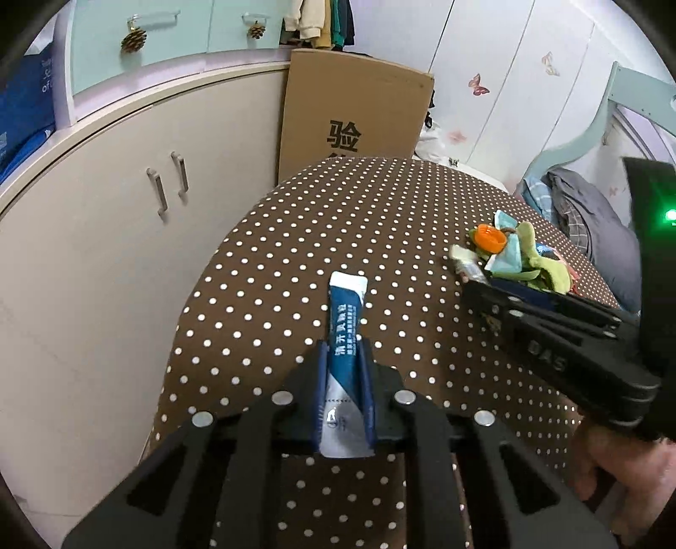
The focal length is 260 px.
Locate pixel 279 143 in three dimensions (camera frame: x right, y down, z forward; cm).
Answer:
(-21.4, -49.9, 82.5)

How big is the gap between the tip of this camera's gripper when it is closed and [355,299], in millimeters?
31

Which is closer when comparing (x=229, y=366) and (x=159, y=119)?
(x=229, y=366)

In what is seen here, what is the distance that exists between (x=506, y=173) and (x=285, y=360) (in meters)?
1.698

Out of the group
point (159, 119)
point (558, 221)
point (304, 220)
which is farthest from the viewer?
point (558, 221)

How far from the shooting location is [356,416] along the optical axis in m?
0.090

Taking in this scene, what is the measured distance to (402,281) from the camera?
176 mm

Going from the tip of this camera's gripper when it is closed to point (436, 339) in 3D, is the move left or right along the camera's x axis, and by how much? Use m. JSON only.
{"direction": "right", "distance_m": 0.061}

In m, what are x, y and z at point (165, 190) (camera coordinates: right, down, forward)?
(-0.346, -0.184, 0.412)

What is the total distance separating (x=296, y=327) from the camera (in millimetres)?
141

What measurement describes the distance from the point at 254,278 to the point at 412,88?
0.738 meters

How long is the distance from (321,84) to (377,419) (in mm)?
842

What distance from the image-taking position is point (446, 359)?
0.143 m

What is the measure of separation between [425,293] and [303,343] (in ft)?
0.297

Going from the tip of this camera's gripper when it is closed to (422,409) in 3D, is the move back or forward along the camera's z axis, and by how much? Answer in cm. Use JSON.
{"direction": "back", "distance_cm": 6.2}

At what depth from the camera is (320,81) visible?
2.002 ft

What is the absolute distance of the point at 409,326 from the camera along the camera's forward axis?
6.06 inches

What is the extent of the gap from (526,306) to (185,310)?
0.616 ft

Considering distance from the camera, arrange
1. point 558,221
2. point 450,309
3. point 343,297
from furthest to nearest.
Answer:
point 558,221
point 450,309
point 343,297

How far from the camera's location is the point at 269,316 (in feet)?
0.464

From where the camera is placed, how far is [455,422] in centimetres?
6.7

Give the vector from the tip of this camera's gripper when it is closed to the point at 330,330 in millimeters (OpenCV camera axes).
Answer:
(-4, -10, 0)

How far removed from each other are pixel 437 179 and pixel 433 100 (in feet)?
4.011

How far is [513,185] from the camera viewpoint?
1.283 metres

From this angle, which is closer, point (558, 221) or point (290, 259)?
point (290, 259)

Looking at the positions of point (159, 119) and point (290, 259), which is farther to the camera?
point (159, 119)

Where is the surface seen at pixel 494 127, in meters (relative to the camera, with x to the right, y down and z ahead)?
(0.880, -0.874, 1.080)
